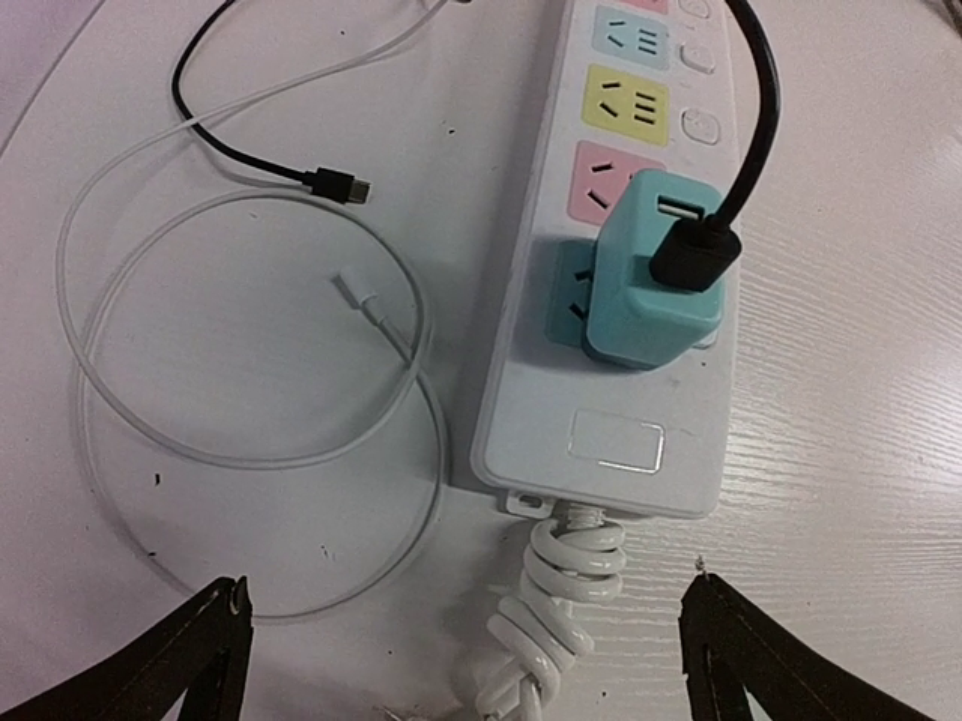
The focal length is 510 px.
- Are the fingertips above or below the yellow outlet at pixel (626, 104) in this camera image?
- below
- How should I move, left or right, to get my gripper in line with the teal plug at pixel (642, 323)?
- right
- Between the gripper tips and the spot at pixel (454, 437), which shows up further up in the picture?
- the spot at pixel (454, 437)
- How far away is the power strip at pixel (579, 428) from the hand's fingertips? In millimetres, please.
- 68 mm
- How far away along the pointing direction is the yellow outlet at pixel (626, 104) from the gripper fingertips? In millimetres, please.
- 136 mm
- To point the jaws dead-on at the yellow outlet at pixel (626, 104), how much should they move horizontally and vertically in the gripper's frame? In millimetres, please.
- 61 mm right, 99 mm up
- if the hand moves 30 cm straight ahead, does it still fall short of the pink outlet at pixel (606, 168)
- no
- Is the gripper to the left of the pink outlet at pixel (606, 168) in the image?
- yes
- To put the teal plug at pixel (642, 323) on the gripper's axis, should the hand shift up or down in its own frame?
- up
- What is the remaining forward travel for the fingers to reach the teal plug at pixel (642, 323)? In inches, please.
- 1.6 in
